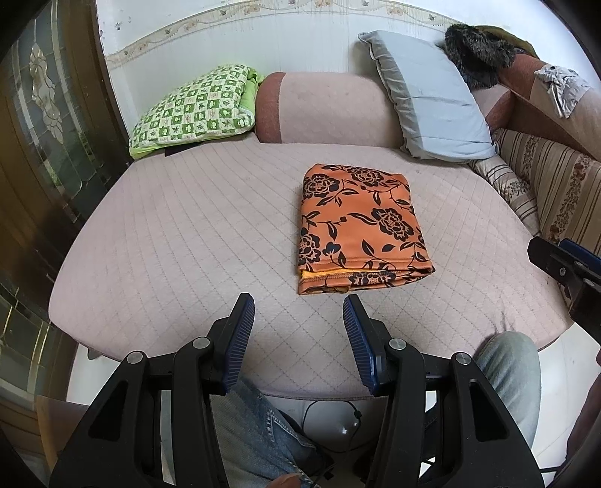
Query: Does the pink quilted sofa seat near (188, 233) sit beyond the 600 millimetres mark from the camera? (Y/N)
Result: N.
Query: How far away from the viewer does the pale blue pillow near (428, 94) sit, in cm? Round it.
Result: 52 centimetres.
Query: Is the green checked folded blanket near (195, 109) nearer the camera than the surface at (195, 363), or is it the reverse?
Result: The surface at (195, 363).
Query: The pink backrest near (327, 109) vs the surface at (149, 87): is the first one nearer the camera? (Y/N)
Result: Y.
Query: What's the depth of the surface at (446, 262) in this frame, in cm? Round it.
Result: 39 centimetres.
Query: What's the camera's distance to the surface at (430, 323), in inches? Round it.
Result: 12 inches.
